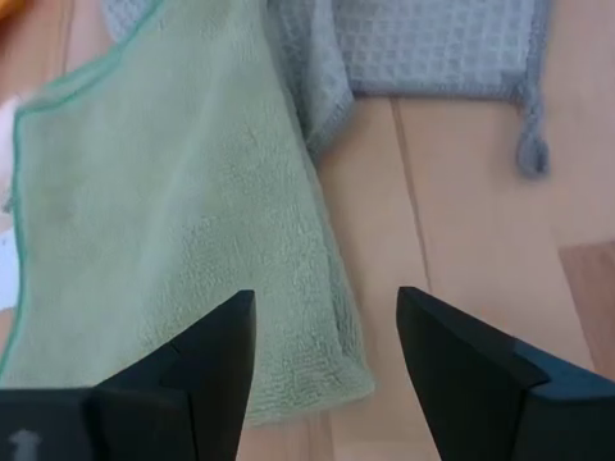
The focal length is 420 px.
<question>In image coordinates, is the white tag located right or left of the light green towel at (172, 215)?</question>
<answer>left</answer>
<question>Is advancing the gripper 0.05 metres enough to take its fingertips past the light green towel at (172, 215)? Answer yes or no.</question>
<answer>no</answer>
